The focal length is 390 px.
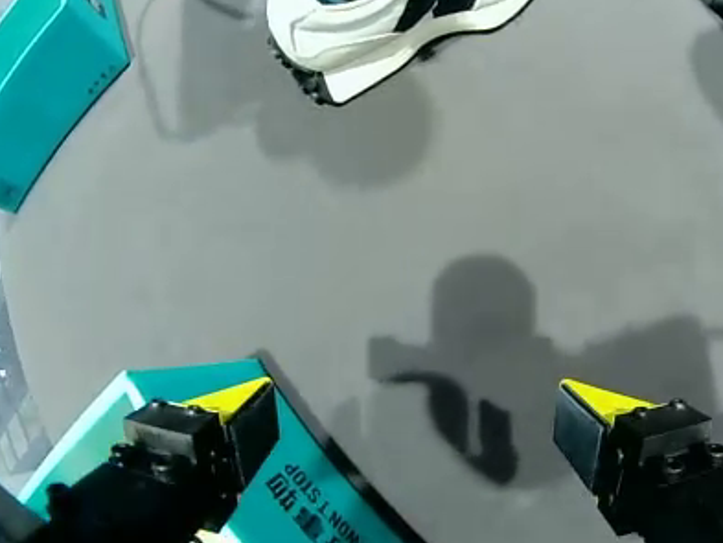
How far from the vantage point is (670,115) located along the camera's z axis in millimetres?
243

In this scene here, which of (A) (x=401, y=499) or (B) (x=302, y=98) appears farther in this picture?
(B) (x=302, y=98)

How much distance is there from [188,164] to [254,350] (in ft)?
0.603

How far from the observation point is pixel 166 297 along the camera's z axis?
1.059 feet

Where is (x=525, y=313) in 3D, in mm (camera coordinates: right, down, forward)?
(114, 31, 256)

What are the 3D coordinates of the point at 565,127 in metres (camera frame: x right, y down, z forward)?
(0.160, -0.115, 0.265)

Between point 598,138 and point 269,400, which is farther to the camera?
point 598,138

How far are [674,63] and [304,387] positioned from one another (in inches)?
17.67

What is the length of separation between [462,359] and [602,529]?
192 millimetres

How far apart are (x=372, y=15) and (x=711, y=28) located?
0.389 metres

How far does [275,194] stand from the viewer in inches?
12.24

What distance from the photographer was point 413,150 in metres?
0.290

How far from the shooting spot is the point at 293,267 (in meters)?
0.298

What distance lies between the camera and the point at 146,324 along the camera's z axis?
32.5 centimetres

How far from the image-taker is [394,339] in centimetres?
27.4

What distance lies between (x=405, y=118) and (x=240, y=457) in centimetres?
27.6

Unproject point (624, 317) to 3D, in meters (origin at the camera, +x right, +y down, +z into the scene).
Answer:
(0.191, 0.037, 0.238)

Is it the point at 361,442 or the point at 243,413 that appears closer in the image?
the point at 243,413

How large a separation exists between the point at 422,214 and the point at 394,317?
0.078m

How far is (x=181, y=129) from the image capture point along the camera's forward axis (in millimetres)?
347

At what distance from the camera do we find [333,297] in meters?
0.288
